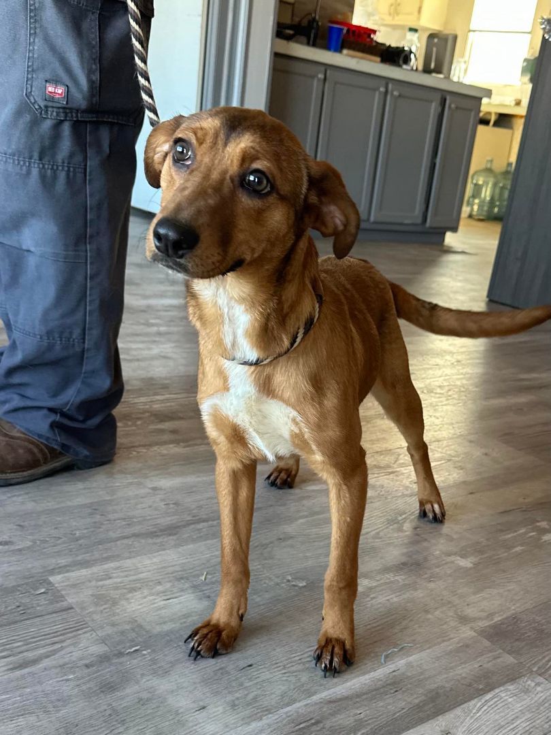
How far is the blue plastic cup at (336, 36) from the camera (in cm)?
632.0
